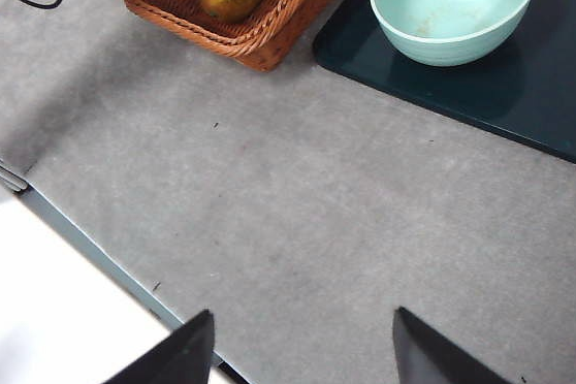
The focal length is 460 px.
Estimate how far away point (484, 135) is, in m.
0.35
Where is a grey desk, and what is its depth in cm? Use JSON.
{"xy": [305, 202], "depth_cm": 37.4}
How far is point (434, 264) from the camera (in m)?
0.32
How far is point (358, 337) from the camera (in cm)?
31.7
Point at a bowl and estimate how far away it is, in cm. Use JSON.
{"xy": [454, 6], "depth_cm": 40.4}
